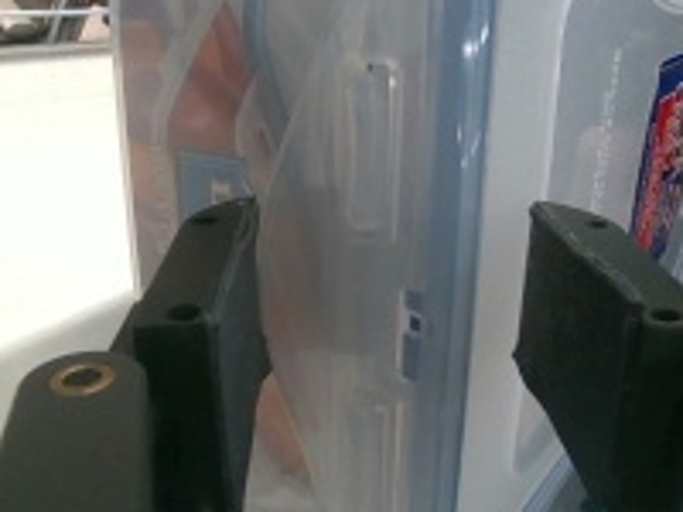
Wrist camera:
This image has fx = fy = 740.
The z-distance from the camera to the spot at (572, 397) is 9.8cm.
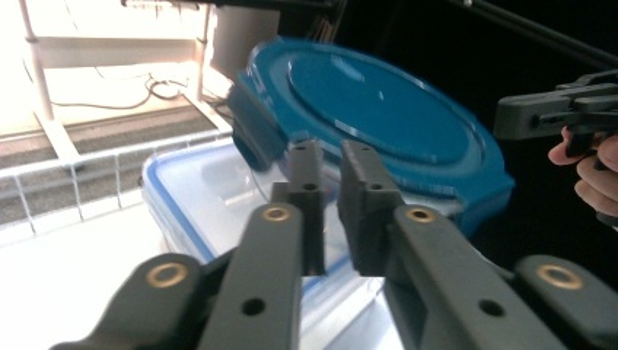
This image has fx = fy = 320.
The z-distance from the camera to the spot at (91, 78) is 165.0cm.
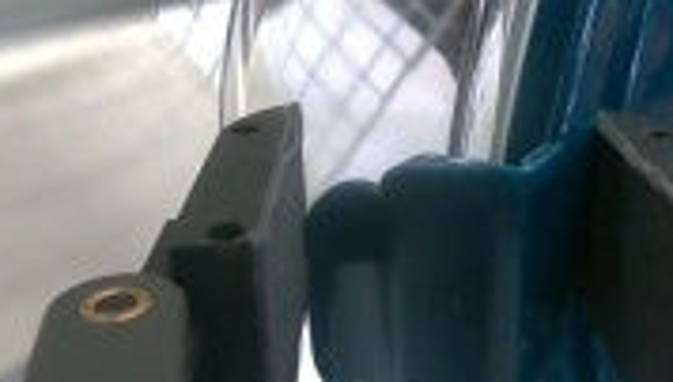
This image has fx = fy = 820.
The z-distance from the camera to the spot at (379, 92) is 13.5cm.
